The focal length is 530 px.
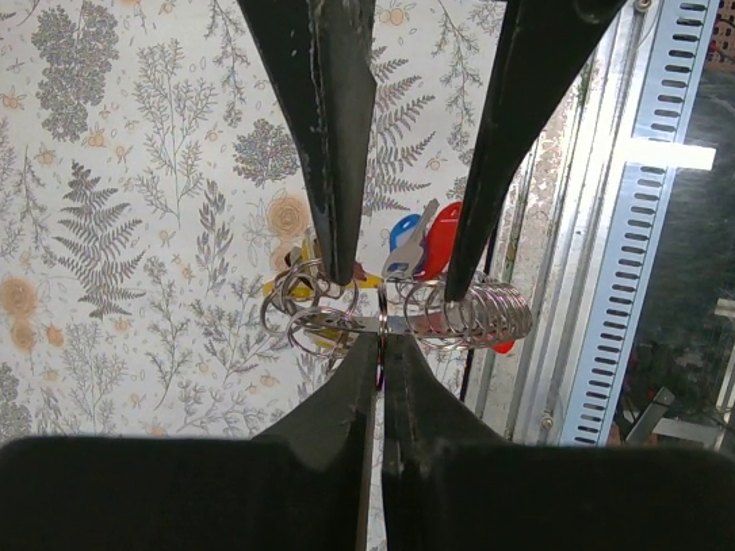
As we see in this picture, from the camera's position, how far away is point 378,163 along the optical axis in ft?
1.49

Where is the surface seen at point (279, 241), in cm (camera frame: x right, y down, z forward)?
(-8.0, -3.1, 48.7)

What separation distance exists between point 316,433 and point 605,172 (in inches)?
16.16

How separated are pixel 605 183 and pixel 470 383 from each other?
0.683 feet

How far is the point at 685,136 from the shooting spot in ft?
1.31

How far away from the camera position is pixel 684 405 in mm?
437

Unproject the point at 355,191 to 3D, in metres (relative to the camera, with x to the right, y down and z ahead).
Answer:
(-0.003, -0.021, 0.130)

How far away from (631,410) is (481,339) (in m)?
0.36

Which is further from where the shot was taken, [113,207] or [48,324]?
[48,324]

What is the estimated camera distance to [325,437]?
0.07 meters

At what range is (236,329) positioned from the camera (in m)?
0.51

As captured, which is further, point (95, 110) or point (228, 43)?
point (95, 110)

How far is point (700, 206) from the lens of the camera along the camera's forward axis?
0.41 m

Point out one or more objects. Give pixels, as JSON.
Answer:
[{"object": "thin silvery metal keyring", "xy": [481, 309]}, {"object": "blue-headed key", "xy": [402, 230]}, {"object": "yellow-headed key", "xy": [298, 291]}]

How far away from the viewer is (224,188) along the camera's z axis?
1.603 ft

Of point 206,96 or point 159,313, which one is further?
point 159,313

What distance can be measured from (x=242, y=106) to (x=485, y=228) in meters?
0.41

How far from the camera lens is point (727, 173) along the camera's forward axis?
0.40 meters
